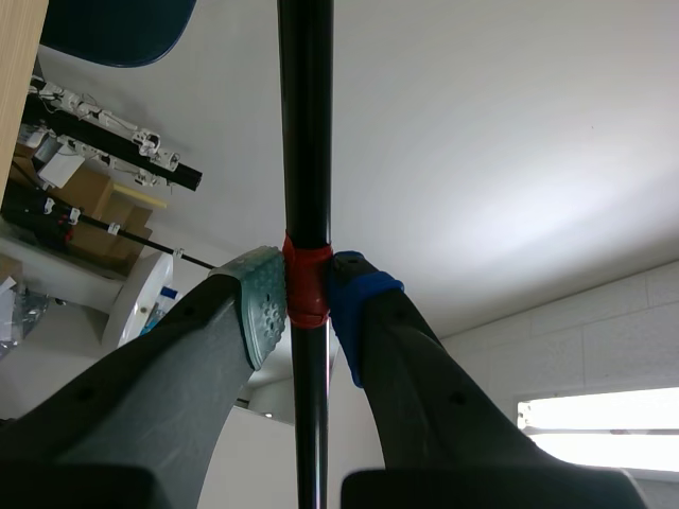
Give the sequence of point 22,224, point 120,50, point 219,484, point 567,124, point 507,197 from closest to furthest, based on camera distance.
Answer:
point 120,50 → point 567,124 → point 507,197 → point 22,224 → point 219,484

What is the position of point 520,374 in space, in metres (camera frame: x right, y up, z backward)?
(0.914, -0.644, -2.161)

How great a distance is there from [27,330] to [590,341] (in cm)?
257.7

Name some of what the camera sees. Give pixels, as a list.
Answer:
- rod [305, 159]

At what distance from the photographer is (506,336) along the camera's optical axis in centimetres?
239.0

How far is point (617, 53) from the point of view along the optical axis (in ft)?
3.471

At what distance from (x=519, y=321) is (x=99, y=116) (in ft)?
7.399

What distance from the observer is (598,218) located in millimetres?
1580

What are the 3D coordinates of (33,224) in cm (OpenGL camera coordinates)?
(-152.2, 13.6, -199.5)

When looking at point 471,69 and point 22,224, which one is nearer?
point 471,69

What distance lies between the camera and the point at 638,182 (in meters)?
1.388

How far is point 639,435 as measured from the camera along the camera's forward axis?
1.506m

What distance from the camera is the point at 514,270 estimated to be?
201.9 centimetres

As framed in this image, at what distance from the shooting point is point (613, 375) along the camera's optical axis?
1.690 metres

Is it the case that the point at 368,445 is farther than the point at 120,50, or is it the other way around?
the point at 368,445

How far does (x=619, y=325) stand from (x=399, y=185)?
1129 mm

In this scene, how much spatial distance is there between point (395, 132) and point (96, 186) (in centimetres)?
156.7

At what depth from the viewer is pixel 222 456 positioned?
2.396 m
